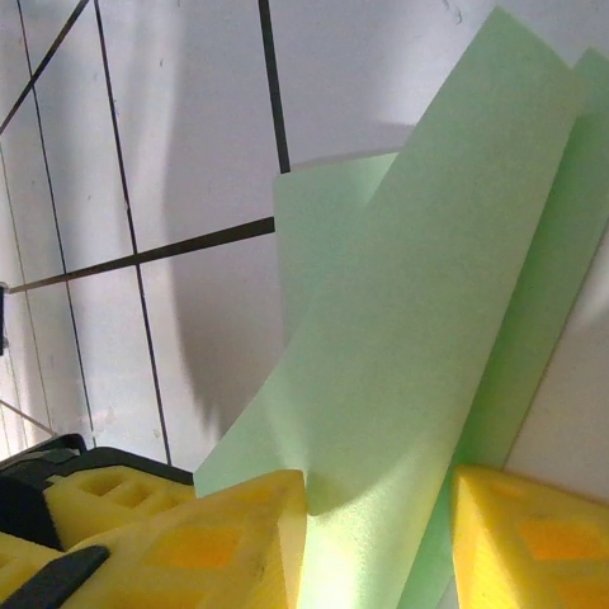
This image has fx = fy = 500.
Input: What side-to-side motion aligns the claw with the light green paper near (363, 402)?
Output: Left 0.1 inches.
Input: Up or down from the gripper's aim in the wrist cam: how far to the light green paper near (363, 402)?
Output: Up 0.7 inches.
